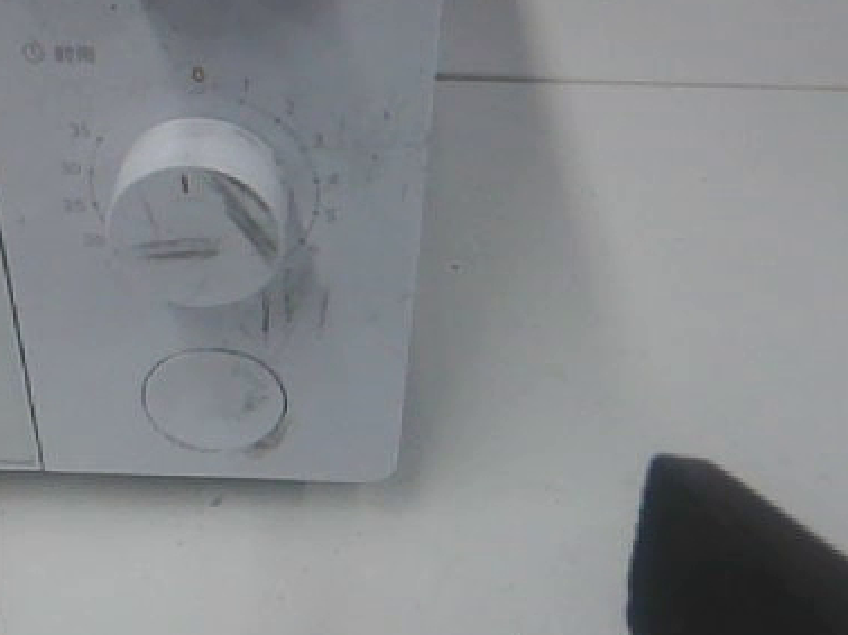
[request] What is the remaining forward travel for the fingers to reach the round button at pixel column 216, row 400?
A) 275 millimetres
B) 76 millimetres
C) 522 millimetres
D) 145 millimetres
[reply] D)
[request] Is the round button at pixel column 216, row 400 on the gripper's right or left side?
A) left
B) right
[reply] A)
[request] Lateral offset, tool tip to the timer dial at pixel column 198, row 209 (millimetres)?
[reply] left 20 millimetres
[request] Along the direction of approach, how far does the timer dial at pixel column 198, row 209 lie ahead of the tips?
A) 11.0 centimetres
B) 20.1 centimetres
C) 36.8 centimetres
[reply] A)
